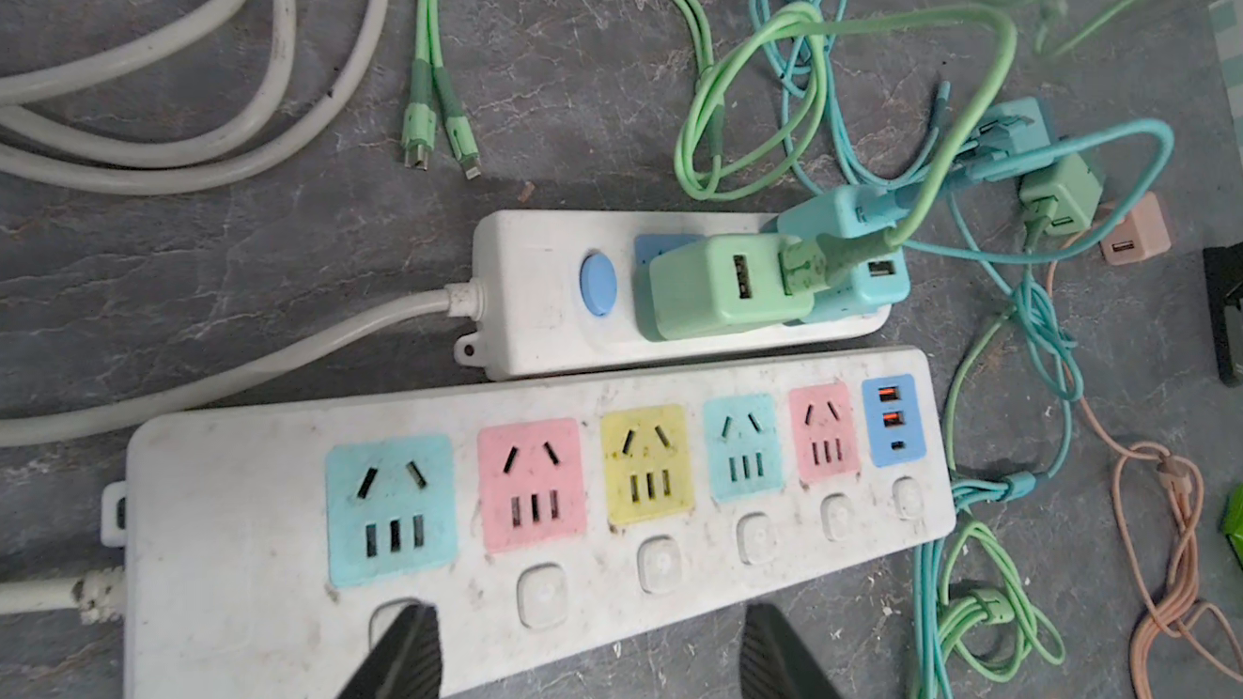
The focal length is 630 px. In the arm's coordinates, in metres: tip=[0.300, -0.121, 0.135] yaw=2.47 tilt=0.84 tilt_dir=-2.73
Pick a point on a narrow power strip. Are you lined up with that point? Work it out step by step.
Narrow power strip: pixel (570, 507)
Spot straight below the gripper: (430, 558)
Gap right in the image: about 0.043 m
Gap up in the image: about 0.011 m
Image right, in the arm's axes = (cos(yaw), sin(yaw)) = (cos(2.47), sin(2.47)) = (-0.783, 0.622)
Image up, in the arm's axes = (-sin(yaw), cos(yaw)) = (-0.622, -0.783)
Move = gap right * image right + gap up * image up = 0.043 * (-0.783, 0.622) + 0.011 * (-0.622, -0.783) = (-0.041, 0.018) m
Goal = tip + move = (0.300, -0.121) + (-0.041, 0.018) = (0.259, -0.103) m
Distance to move = sqrt((-0.041)^2 + 0.018^2) = 0.045 m
Lined up (within 0.02 m)? 0.045 >= 0.02, so no
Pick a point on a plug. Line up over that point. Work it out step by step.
Plug: pixel (721, 288)
Spot straight below the gripper: (430, 558)
Gap right in the image: about 0.070 m
Gap up in the image: about 0.070 m
Image right, in the arm's axes = (cos(yaw), sin(yaw)) = (cos(2.47), sin(2.47)) = (-0.783, 0.622)
Image up, in the arm's axes = (-sin(yaw), cos(yaw)) = (-0.622, -0.783)
Move = gap right * image right + gap up * image up = 0.070 * (-0.783, 0.622) + 0.070 * (-0.622, -0.783) = (-0.098, -0.011) m
Goal = tip + move = (0.300, -0.121) + (-0.098, -0.011) = (0.202, -0.132) m
Distance to move = sqrt((-0.098)^2 + (-0.011)^2) = 0.099 m
Already lined up (within 0.02 m)? 0.099 >= 0.02, so no
